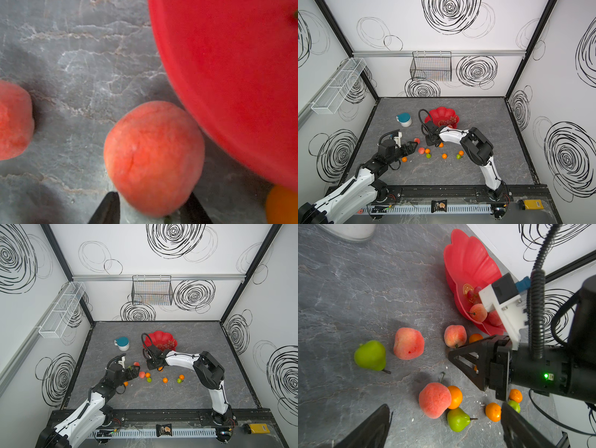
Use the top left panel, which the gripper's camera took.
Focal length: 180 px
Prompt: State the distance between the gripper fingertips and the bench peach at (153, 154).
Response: 1.9 inches

